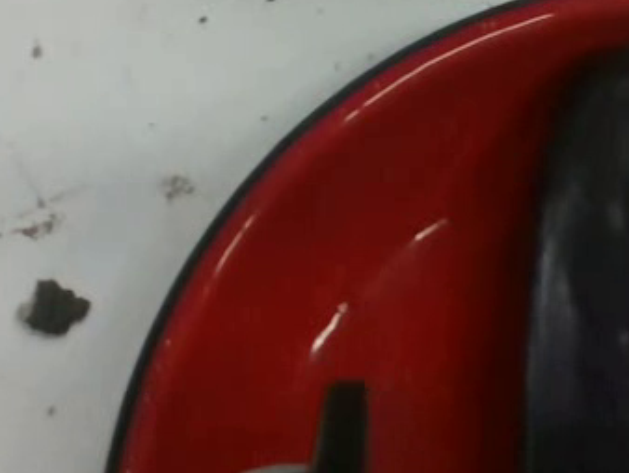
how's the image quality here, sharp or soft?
Soft and a bit blurry
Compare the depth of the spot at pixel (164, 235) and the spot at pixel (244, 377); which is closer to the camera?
It's the spot at pixel (244, 377).
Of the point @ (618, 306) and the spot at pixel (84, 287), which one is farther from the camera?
The spot at pixel (84, 287), by depth.
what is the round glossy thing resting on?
It's resting on a white surface with dark specks and smudges.
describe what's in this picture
A close-up of a glossy red, round, dish-like object with a dark rim on a marked white surface, with a large dark shape at the right and a blurry dark tip at the bottom.
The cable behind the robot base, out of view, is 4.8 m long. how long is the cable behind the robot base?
4.8 m
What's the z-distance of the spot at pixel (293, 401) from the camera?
254 millimeters or so.
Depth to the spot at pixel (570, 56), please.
Somewhere near 247 millimeters.
